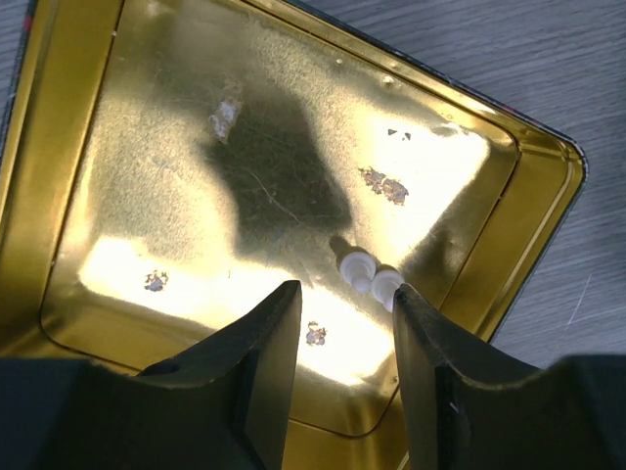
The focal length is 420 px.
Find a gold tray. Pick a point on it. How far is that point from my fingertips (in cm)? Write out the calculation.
Where the fingertips would meet: at (344, 291), depth ≈ 14.9 cm
Gold tray: at (235, 144), depth ≈ 17.4 cm
Forward = object depth - fingertip depth = 17.4 - 14.9 = 2.5 cm
Right of the fingertips ≈ -4.5 cm
Down from the fingertips ≈ -5.7 cm
Straight-line distance = sqrt(forward^2 + right^2 + down^2) = sqrt(2.5^2 + (-4.5)^2 + (-5.7)^2) = 7.7 cm
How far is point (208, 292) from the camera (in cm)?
19.2
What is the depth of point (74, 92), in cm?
14.9
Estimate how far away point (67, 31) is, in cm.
12.8
